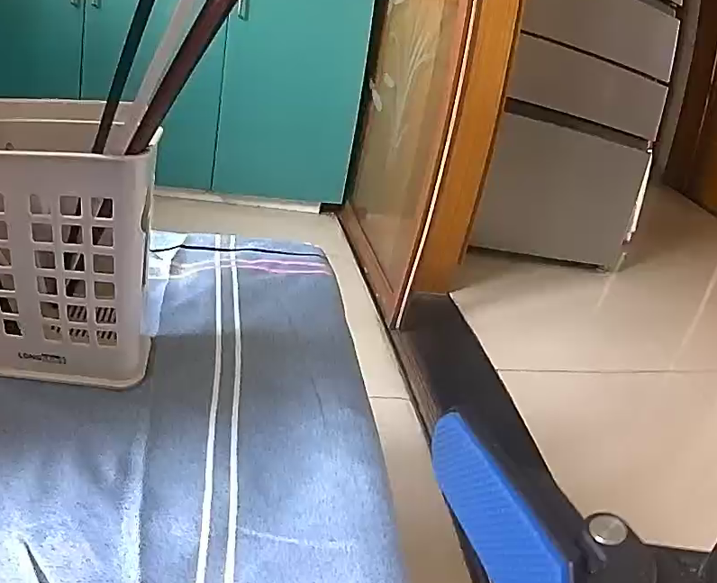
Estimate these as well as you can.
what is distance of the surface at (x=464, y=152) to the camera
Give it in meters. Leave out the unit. 1.30
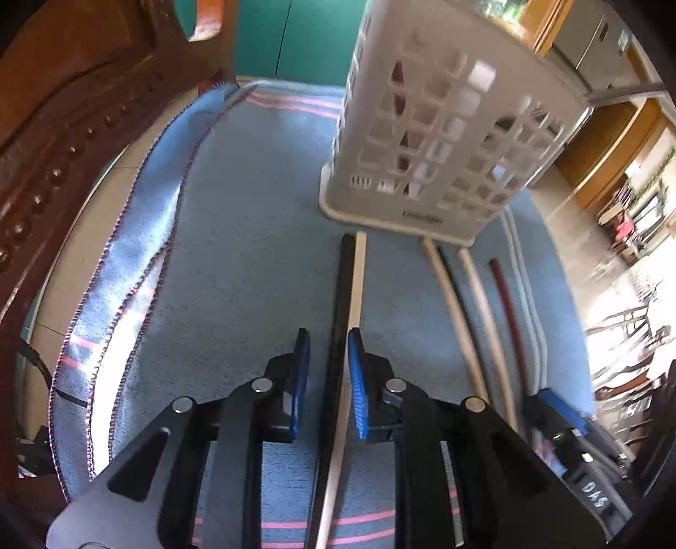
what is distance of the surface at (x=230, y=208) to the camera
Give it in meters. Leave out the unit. 0.15
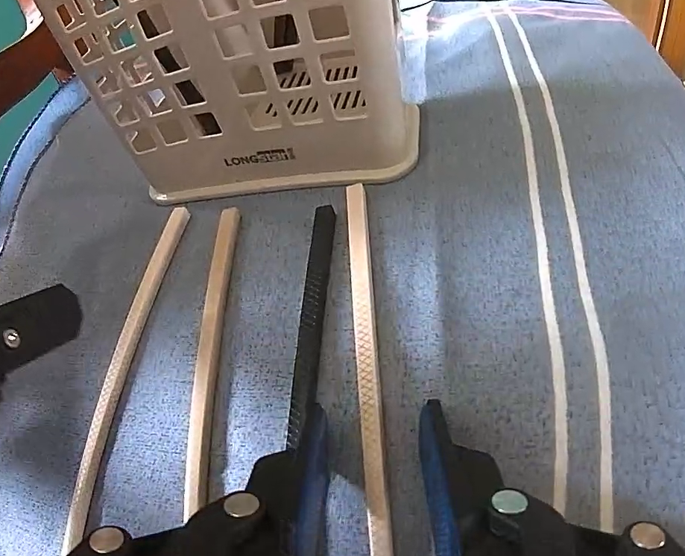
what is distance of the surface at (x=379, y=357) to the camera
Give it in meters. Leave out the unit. 0.14
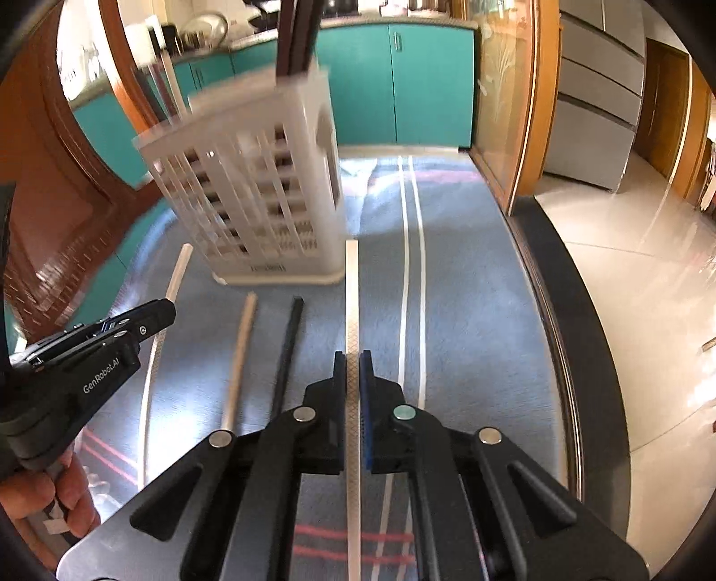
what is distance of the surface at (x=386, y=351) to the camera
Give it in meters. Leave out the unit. 0.18
